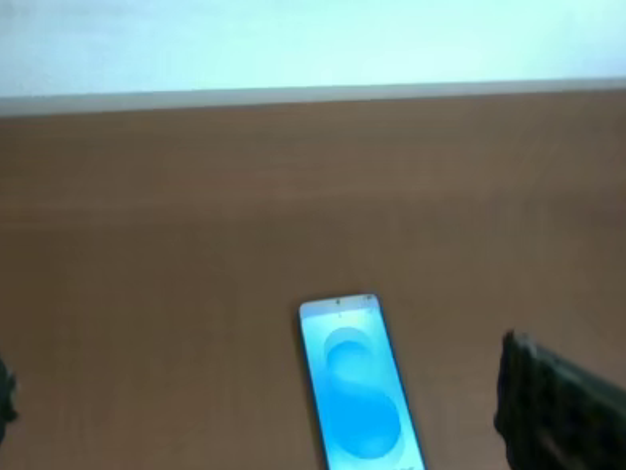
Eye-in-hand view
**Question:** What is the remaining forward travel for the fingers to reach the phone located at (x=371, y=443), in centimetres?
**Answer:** Approx. 20.6 cm

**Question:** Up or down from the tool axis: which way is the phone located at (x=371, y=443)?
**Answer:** Down

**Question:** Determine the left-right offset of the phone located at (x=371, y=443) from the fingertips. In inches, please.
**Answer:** 3.6 in right

